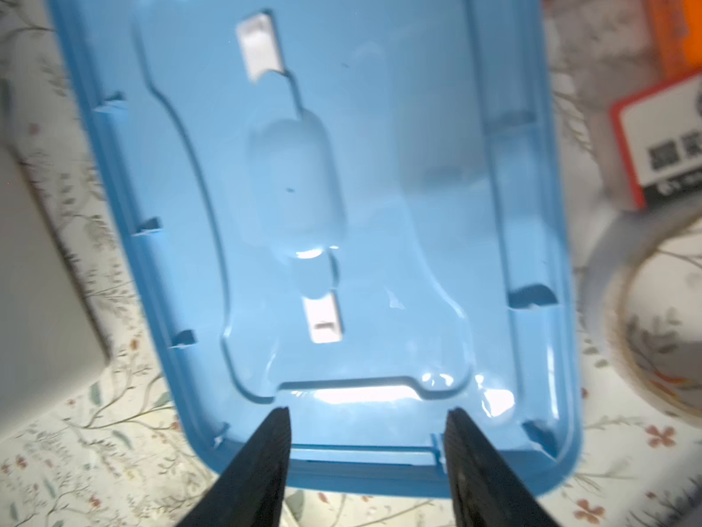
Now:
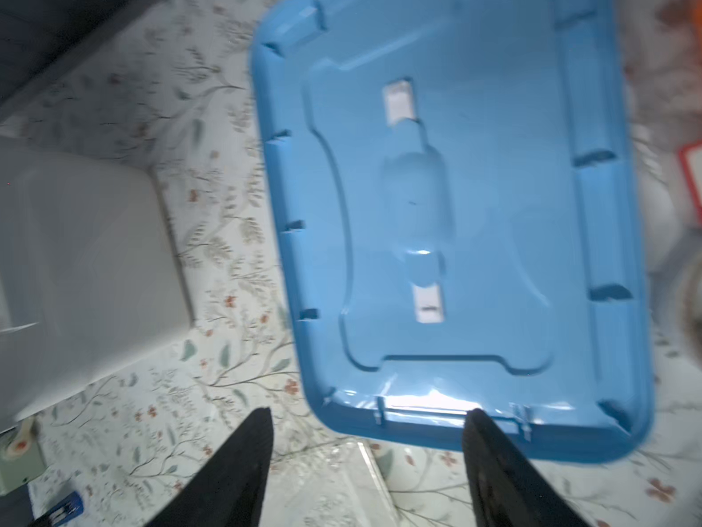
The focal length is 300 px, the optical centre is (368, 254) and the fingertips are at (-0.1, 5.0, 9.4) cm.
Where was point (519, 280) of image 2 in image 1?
[427, 284]
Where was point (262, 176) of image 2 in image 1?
[96, 159]
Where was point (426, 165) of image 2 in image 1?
[303, 138]
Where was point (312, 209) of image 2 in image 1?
[167, 202]
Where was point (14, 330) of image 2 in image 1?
out of view
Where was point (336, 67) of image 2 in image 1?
out of view
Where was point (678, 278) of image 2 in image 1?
[609, 281]
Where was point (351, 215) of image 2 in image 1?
[217, 208]
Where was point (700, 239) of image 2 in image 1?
[635, 227]
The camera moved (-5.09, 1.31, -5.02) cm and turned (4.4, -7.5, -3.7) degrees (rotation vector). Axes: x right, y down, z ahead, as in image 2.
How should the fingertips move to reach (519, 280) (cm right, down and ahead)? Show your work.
In image 1: (427, 284)
Lens distortion: small
Corrected for the turn = (427, 284) rotated by (-4.4, 7.5, 3.7) degrees = (467, 314)
Parallax in x = 467 - 519 = -52 px
Pixels from centre = 467 - 368 = 99 px
Depth = (focal length · move right - pixels from centre · move ahead) / parallax = (300 · (-5.09) - 99 · (-5.02)) / (-52) = (-1527 - (-496.98)) / (-52) = -1030.02 / (-52) = 19.8 cm
Right of the camera = (x - centre x) · depth / focal length = (519 - 368) · 19.8 / 300 = 10.0 cm
Down from the camera = (y - centre y) · depth / focal length = (280 - 254) · 19.8 / 300 = 1.7 cm
From the fingertips = (right, down, depth) - fingertips = (10.0, 1.7, 19.8) - (-0.1, 5.0, 9.4) = (10.1, -3.3, 10.4) cm
Between the fingers? no
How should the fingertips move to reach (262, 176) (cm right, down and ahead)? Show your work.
In image 1: (96, 159)
Lens distortion: small
Corrected for the turn = (96, 159) rotated by (-4.4, 7.5, 3.7) degrees = (170, 178)
Parallax in x = 170 - 262 = -92 px
Pixels from centre = 170 - 368 = -198 px
Depth = (focal length · move right - pixels from centre · move ahead) / parallax = (300 · (-5.09) - (-198) · (-5.02)) / (-92) = (-1527 - 993.96) / (-92) = -2520.96 / (-92) = 27.4 cm
Right of the camera ≈ -9.7 cm
Down from the camera ≈ -6.6 cm
From the fingertips = (right, down, depth) - fingertips = (-9.7, -6.6, 27.4) - (-0.1, 5.0, 9.4) = (-9.6, -11.6, 18.0) cm
Between the fingers? no
